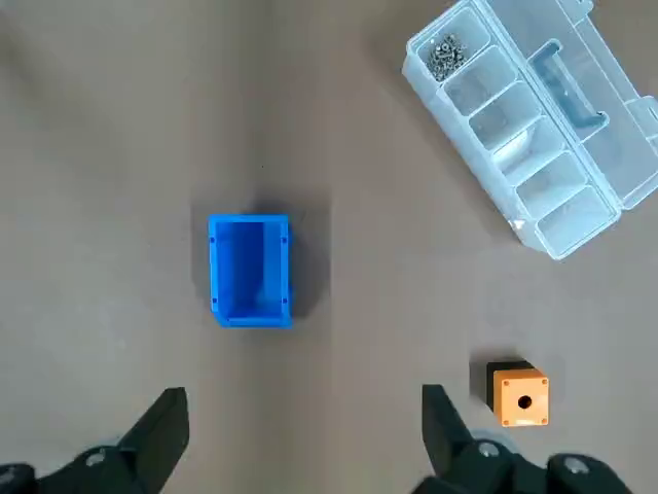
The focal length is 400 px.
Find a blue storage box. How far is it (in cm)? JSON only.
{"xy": [250, 244], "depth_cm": 64.1}
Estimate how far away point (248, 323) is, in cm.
61.6
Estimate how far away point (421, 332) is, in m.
0.65
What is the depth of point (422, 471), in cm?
68.2
